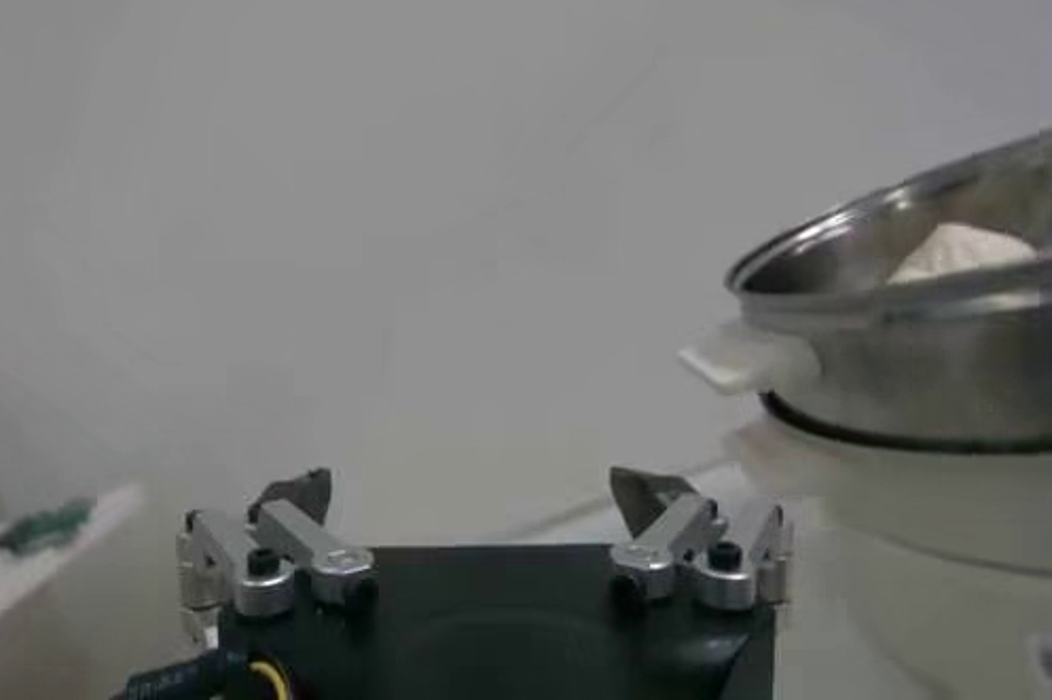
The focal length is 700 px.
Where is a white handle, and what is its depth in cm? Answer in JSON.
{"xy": [748, 360], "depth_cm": 33.4}
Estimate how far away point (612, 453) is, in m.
0.689
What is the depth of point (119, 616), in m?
0.751
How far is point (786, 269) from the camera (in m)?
0.448
